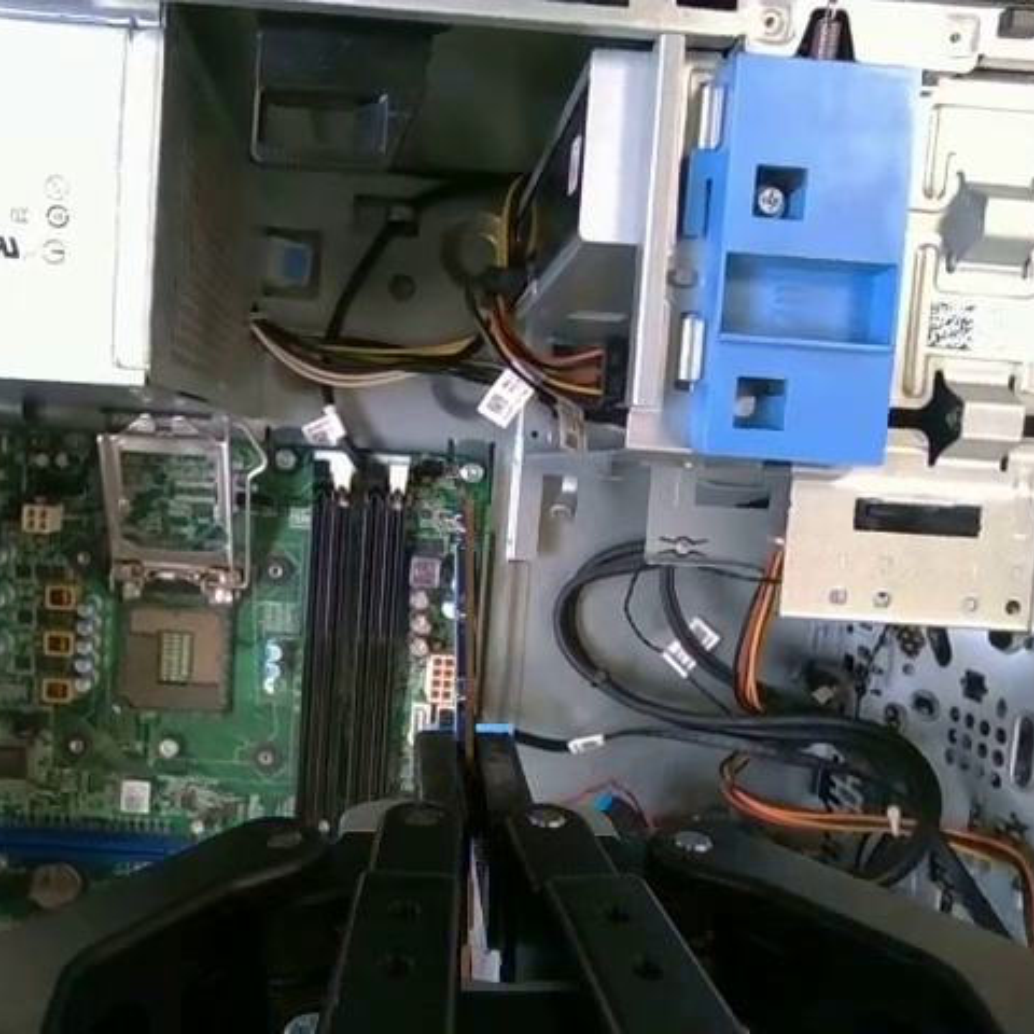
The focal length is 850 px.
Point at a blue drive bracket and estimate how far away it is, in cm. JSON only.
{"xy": [795, 210], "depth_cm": 17.8}
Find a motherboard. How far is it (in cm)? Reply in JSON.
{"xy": [143, 612], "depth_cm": 33.2}
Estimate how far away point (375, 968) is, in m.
0.080
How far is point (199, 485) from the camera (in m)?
0.331
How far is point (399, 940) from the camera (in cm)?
8.5
